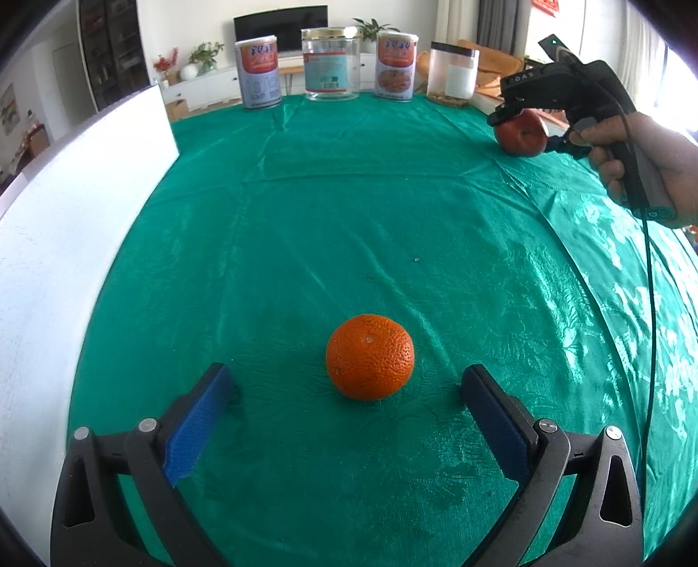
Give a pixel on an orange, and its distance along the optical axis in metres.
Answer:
[370, 356], 0.092 metres

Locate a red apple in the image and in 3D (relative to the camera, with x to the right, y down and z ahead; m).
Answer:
[524,136], at (0.196, -0.164, 0.226)

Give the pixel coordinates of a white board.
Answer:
(60, 243)

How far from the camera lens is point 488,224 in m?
0.176

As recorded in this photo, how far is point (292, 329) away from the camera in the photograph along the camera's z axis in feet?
0.412

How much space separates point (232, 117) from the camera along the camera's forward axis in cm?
32.6

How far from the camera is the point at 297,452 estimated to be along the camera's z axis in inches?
3.63

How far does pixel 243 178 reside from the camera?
0.209 metres

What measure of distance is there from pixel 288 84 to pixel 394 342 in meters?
2.663

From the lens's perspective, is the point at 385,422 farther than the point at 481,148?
No

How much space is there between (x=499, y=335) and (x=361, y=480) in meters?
0.095

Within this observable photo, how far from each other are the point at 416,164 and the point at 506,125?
134mm

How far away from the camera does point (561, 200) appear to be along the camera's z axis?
209 mm

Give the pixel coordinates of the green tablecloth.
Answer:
(349, 208)

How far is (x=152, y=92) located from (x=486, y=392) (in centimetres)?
35.4

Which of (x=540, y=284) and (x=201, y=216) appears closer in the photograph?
(x=540, y=284)

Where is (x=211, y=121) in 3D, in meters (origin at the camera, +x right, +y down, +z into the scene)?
(-0.209, -0.250, 0.328)

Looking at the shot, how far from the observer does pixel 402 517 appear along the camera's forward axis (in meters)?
0.075

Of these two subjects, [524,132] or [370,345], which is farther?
[524,132]

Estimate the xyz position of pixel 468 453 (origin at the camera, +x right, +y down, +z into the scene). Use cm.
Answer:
(5.0, 7.0, 9.0)

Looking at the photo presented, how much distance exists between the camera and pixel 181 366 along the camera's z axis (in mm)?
111
